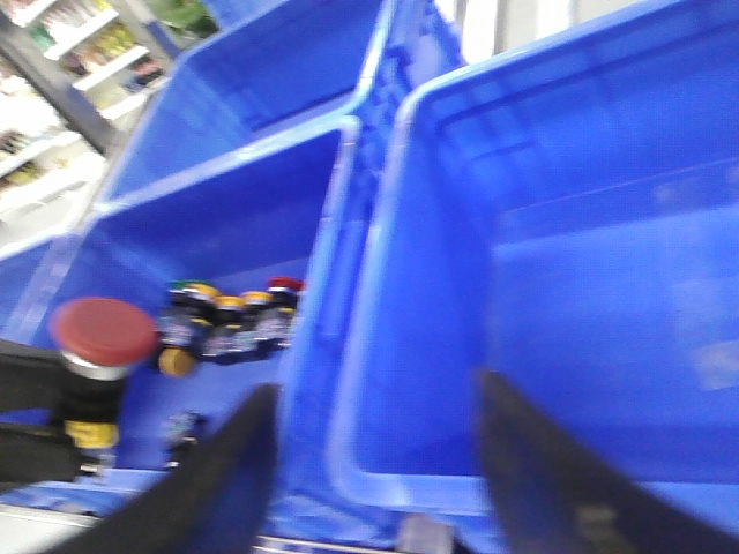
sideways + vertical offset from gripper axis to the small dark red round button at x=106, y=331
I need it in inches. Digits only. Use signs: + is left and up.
[5.3, -2.5]
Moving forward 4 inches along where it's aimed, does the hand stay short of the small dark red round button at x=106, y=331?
yes
